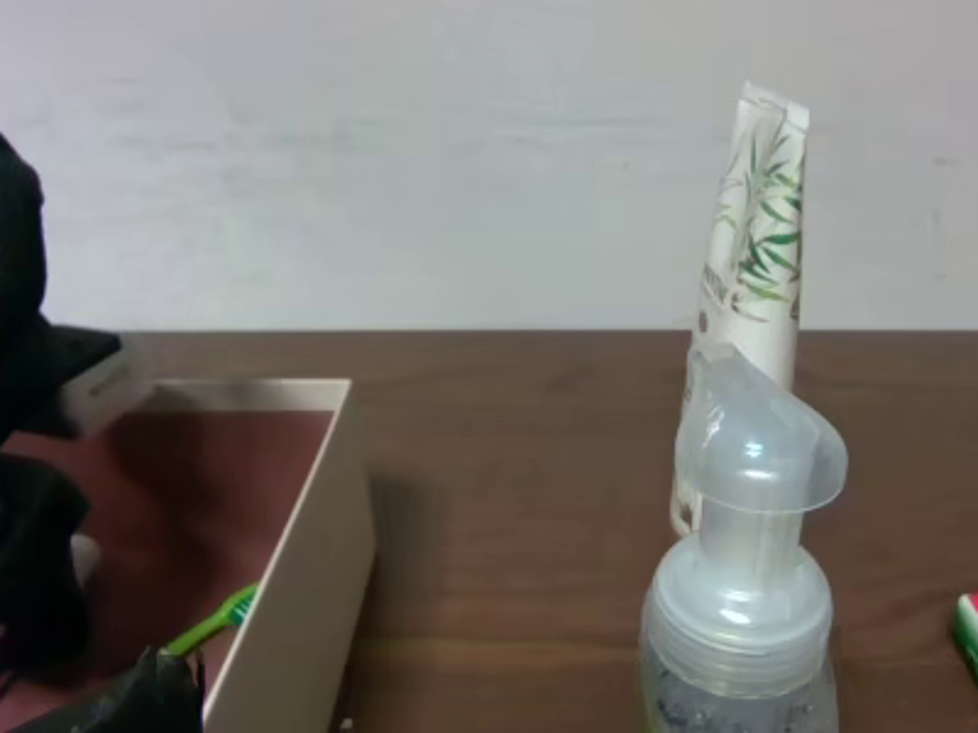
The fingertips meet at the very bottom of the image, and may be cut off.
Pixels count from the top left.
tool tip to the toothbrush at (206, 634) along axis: 192 mm
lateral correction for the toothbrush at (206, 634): left
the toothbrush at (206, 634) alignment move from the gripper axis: left 160 mm and down 141 mm
